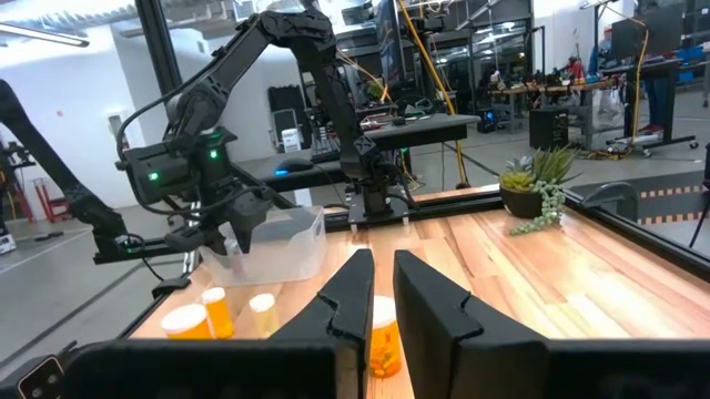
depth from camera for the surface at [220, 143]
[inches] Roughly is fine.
20 inches

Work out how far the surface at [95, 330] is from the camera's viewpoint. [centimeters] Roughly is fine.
203 centimeters

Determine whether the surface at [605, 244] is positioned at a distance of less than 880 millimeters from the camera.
Yes

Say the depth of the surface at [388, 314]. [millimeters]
341 millimeters

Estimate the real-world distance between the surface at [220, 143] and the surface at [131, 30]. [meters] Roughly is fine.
4.76 meters

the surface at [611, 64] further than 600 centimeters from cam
No

